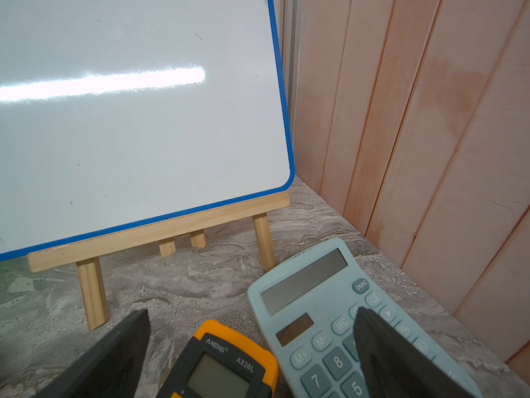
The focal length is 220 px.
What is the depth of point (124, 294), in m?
0.250
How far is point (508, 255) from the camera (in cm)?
20.5
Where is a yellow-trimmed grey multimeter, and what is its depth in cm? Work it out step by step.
Position in the image: (223, 366)
Edge pixels: (177, 359), (275, 359)
Size in pixels = 275 - 177 = 98 px
Physical size ≈ 7.4 cm
Distance = focal length · physical size / size in pixels = 220 · 7.4 / 98 = 16.6 cm
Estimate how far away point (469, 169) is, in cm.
22.1
